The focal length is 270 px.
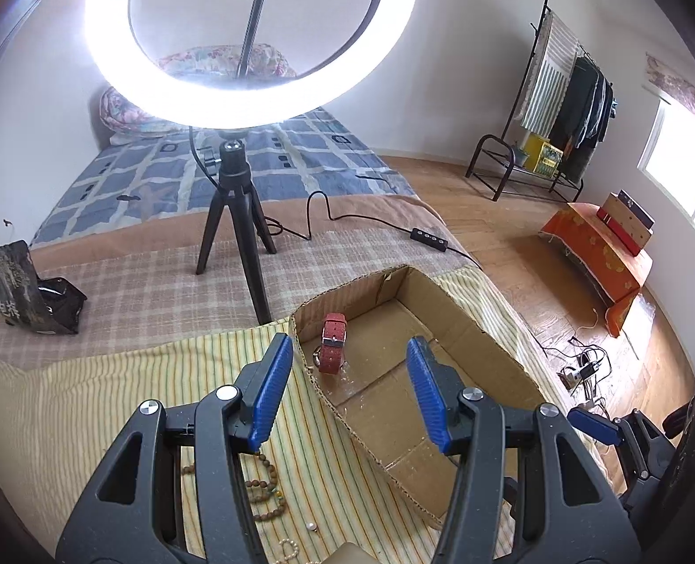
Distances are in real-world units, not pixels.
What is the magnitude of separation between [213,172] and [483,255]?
1080 mm

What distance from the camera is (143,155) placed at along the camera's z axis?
59.7 cm

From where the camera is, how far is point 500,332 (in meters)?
0.35

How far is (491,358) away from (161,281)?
0.43m

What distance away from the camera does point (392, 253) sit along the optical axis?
43.7 cm

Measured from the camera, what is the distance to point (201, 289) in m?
0.32

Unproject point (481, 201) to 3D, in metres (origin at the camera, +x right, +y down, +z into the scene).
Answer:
(0.833, -0.494, 1.504)

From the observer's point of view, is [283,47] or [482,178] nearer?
[283,47]

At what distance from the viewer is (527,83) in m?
1.11

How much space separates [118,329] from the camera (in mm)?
249

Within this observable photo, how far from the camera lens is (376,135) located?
1576mm

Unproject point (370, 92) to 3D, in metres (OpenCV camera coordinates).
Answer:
(0.139, -1.122, 1.333)

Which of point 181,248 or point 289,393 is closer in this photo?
point 289,393

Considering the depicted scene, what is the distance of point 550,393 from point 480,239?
1.03m

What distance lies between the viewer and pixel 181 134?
734 millimetres

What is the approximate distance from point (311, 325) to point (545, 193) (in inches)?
113.67

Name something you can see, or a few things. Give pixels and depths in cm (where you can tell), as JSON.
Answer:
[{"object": "lit ring light", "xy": [249, 59]}, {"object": "black tripod", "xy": [238, 222], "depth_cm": 25.2}, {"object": "red-strapped watch", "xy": [332, 342], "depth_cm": 23.6}, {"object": "black packet", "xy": [32, 293]}, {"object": "open cardboard box", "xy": [471, 329], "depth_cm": 28.2}]

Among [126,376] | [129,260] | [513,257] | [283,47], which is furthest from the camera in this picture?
[513,257]
